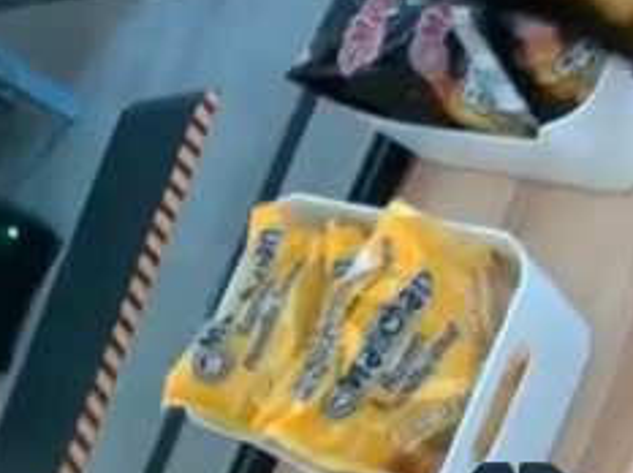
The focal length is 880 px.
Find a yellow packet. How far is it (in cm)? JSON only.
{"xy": [248, 346], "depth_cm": 45.8}
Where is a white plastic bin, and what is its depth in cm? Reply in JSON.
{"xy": [544, 330], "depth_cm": 40.0}
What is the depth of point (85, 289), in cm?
235.6
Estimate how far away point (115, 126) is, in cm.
255.4
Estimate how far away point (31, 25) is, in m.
3.225
